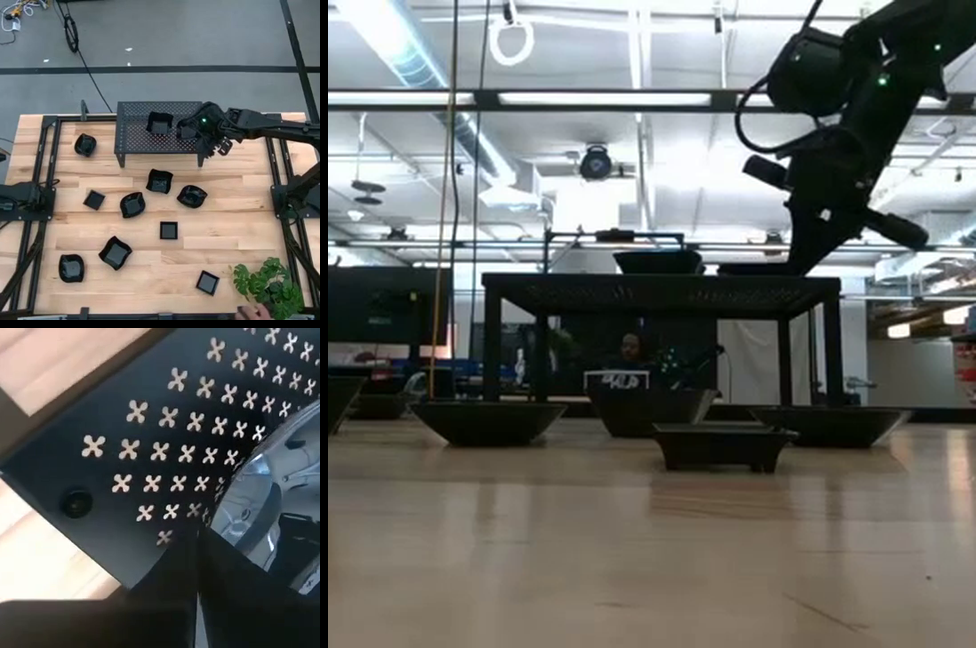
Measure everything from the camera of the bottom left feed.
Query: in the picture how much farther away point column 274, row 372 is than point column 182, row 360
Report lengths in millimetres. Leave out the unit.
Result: 21
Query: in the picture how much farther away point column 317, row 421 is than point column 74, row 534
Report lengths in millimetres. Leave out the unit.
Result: 33
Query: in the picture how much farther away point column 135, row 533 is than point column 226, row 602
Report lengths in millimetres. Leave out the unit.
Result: 38
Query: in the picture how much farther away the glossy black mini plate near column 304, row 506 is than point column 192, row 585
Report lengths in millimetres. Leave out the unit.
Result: 64
